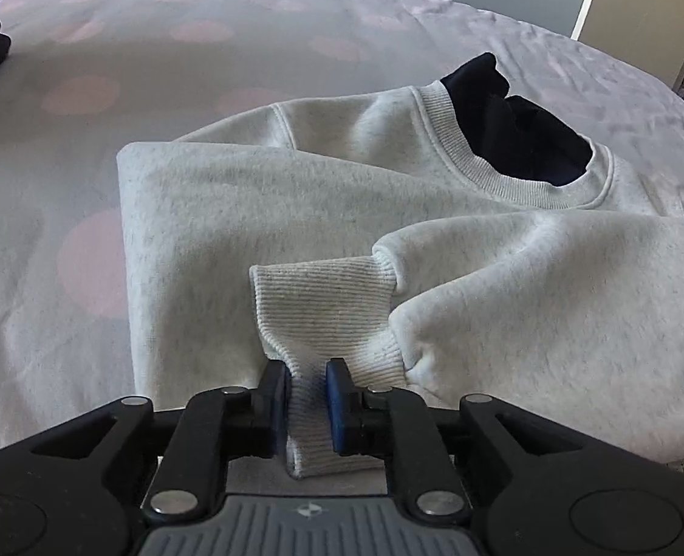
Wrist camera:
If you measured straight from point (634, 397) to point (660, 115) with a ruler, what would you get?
0.741 m.
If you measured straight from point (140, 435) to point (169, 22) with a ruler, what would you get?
0.510 m.
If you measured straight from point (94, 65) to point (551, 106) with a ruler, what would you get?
0.515 m.
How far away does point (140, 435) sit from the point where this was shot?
0.083 m.
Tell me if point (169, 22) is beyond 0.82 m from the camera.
No.
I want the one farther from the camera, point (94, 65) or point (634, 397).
Point (94, 65).
